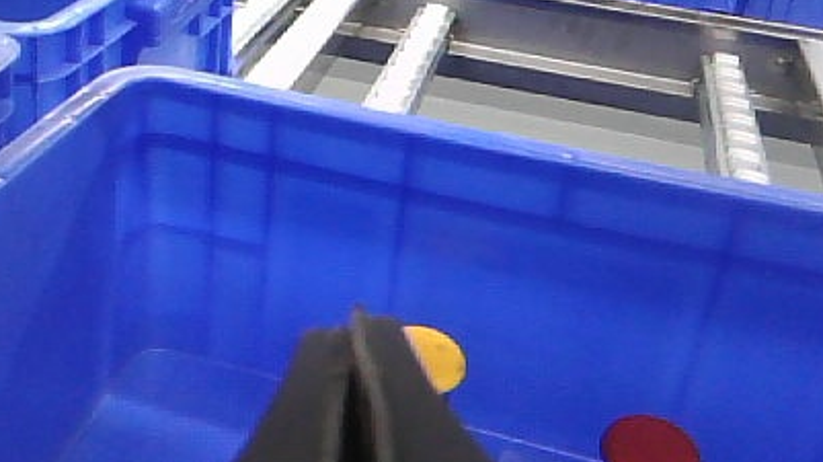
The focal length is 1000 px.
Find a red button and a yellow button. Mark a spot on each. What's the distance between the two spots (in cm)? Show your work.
Red button: pixel (651, 454), depth ~ 38.3 cm
Yellow button: pixel (442, 358), depth ~ 41.8 cm
Difference in the image plane ~ 8.1 cm
Depth difference = 41.8 - 38.3 = 3.5 cm
Total distance = sqrt(difference in the image plane**2 + depth difference**2) = sqrt(8.1**2 + 3.5**2) = 8.8 cm
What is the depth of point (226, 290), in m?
0.490
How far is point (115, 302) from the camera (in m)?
0.479
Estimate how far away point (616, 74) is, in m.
1.019
